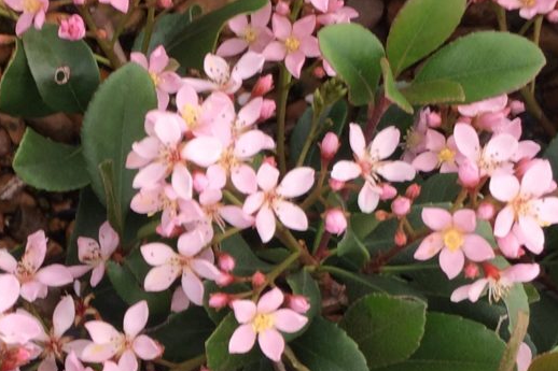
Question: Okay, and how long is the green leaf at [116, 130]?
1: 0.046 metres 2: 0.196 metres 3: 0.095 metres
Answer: 1: 0.046 metres

